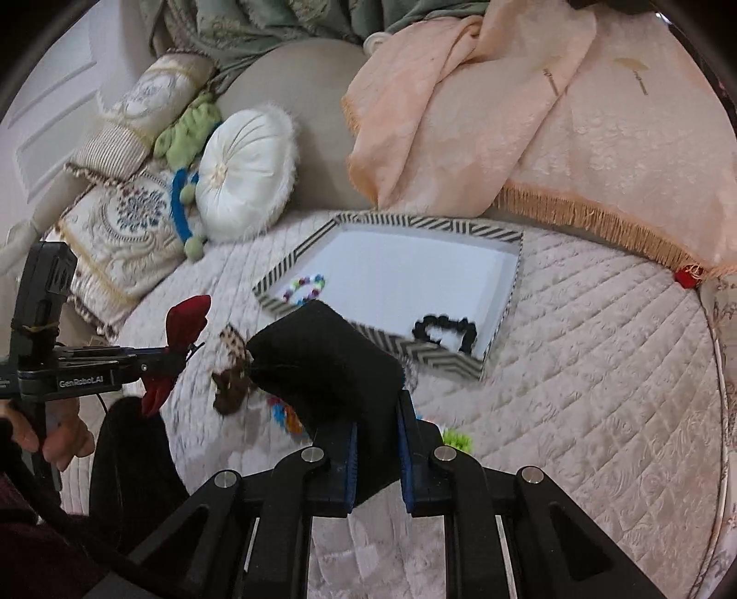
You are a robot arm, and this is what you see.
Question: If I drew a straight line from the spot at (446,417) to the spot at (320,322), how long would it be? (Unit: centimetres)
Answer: 15.7 cm

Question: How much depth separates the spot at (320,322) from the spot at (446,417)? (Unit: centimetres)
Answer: 9.9 cm

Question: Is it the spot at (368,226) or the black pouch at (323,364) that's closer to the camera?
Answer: the black pouch at (323,364)

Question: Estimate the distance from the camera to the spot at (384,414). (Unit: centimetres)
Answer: 10.6 cm

